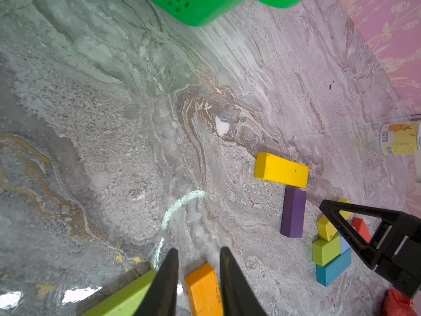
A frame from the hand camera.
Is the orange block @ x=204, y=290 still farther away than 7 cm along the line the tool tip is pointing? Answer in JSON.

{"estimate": false}

